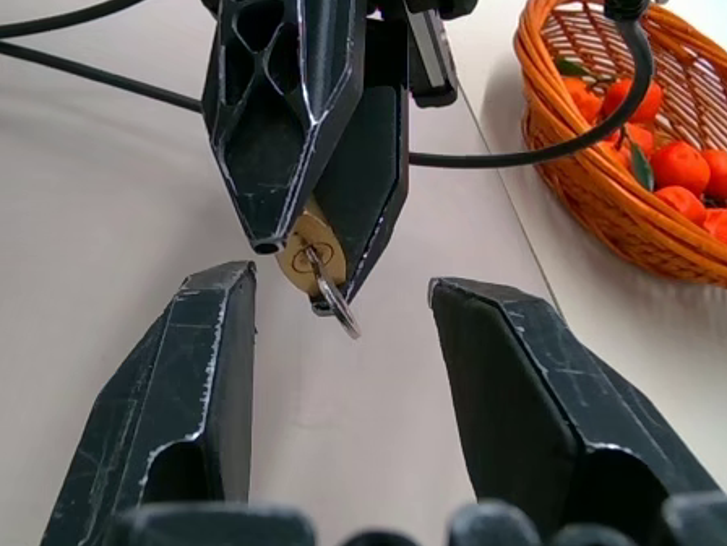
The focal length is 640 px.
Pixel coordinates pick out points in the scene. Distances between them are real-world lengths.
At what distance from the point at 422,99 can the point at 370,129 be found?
45mm

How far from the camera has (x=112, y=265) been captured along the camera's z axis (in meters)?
0.246

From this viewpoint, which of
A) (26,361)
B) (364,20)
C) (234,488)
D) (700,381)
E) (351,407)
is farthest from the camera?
(700,381)

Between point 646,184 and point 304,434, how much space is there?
28.5 centimetres

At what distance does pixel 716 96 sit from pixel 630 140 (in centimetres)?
17.7

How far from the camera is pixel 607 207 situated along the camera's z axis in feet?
1.293

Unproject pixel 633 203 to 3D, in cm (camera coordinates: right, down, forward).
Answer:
(14.5, -3.7, 35.8)

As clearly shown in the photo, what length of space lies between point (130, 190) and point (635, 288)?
32.0cm

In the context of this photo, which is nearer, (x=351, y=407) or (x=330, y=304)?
(x=330, y=304)

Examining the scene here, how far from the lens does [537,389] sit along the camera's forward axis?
72 mm

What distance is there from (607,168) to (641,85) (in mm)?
141

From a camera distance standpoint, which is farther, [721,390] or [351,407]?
[721,390]

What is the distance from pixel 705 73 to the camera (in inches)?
21.33

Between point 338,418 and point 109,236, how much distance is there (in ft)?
0.390

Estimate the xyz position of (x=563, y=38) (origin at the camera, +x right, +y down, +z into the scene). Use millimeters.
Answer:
(151, -178, 494)

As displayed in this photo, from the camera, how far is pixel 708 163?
49.3 centimetres

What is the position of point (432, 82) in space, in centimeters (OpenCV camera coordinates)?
(1.8, -5.2, 17.4)

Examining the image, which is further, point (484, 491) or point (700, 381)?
point (700, 381)

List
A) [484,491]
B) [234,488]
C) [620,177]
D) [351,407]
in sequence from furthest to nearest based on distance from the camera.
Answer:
[620,177] > [351,407] > [484,491] > [234,488]

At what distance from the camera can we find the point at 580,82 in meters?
0.452

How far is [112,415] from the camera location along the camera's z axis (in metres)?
0.065

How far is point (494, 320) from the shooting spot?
8.7 centimetres

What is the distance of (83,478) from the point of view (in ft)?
0.199
